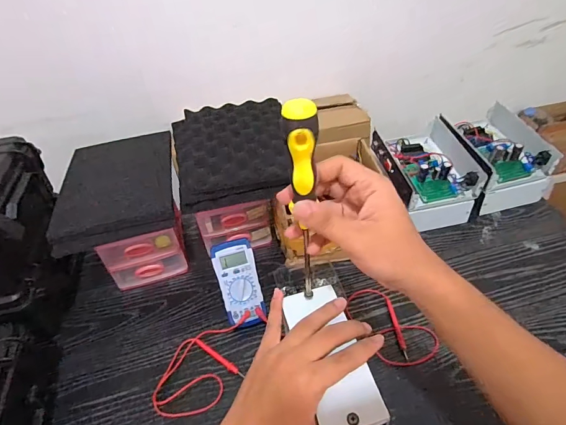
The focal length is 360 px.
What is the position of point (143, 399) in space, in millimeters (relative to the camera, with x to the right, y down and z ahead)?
(-205, 275, 531)

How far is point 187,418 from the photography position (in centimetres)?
50.5

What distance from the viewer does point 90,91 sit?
131.2 cm

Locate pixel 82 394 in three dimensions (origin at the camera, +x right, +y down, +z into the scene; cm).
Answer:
(-29.9, 27.1, 53.7)

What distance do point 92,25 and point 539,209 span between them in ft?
4.67

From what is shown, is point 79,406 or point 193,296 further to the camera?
point 193,296

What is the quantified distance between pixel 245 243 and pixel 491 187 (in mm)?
499

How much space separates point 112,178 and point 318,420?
0.57 metres

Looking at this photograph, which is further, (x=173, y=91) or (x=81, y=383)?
(x=173, y=91)

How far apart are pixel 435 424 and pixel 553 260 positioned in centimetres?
38.0

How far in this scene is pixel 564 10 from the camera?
1.31 meters

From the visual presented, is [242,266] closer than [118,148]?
Yes

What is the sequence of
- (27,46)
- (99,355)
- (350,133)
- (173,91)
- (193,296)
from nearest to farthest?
(99,355) → (193,296) → (350,133) → (27,46) → (173,91)

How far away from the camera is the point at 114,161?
694 millimetres

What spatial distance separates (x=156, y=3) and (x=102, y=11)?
0.18 m

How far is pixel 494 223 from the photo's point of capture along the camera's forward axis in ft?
2.38

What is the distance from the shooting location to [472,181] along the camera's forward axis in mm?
685

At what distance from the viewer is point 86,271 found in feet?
2.29

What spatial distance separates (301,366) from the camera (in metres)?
0.32

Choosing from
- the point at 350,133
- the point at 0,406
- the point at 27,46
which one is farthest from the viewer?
the point at 27,46

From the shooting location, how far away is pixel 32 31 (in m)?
1.15

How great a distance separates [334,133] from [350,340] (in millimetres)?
802

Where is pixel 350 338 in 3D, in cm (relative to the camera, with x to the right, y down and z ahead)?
(6.7, 12.4, 35.5)
